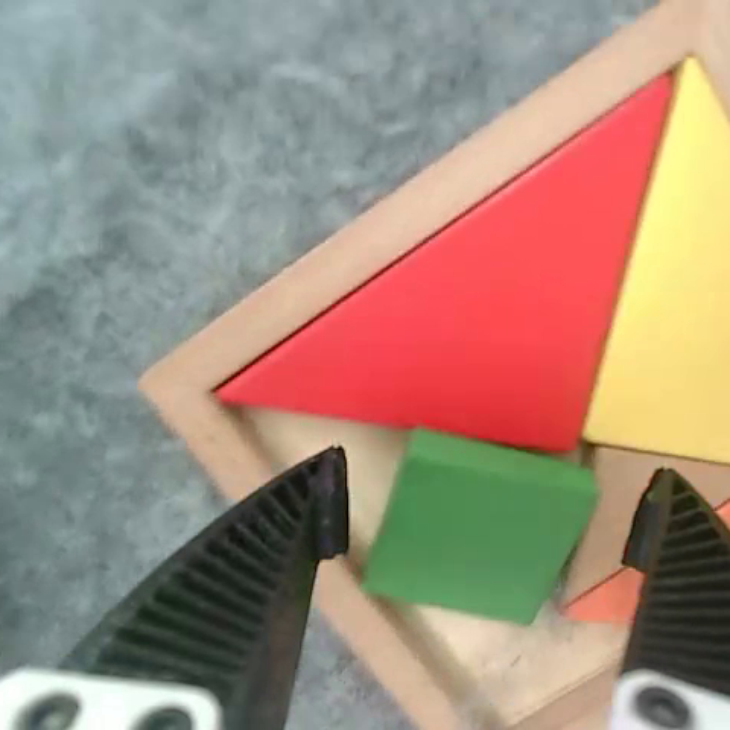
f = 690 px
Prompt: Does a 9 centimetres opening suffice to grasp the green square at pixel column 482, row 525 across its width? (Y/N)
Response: Y

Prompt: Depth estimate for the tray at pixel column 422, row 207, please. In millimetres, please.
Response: about 123 millimetres

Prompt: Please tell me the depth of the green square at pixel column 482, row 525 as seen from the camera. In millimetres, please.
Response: about 128 millimetres

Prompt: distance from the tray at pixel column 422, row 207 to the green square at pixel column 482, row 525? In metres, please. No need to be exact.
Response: about 0.06 metres

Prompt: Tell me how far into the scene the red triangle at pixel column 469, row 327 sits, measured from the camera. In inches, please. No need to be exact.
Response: about 5 inches

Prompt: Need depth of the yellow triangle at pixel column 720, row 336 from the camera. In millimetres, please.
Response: about 129 millimetres

